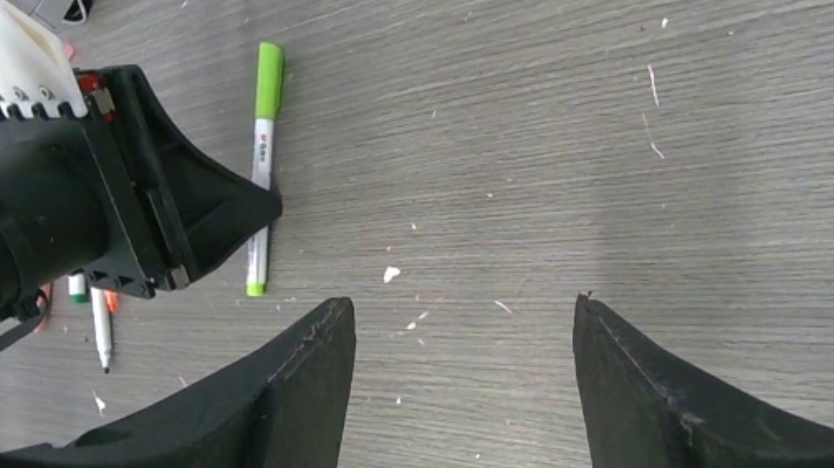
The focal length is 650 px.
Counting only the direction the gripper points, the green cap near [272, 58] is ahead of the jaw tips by 22.1 centimeters.
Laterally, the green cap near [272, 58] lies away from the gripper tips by 10.6 centimeters left.
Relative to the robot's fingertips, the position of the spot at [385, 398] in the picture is lower.
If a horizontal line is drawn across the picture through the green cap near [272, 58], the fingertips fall below it.
